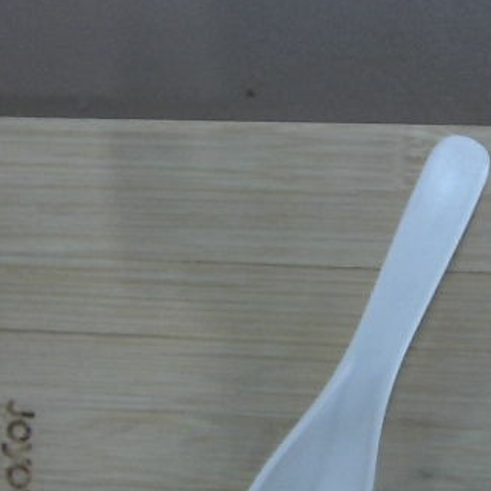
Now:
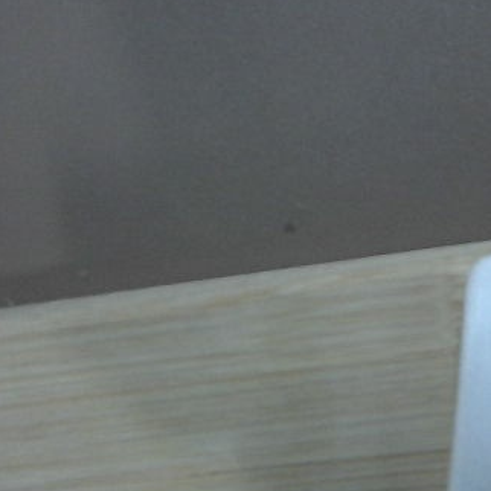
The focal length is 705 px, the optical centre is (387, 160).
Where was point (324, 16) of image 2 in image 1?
out of view
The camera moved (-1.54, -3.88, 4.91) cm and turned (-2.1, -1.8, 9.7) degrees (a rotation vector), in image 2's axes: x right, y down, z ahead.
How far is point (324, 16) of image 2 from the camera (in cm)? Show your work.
Same point in image 1: out of view, so can't triangulate
Depth ≈ 16.8 cm
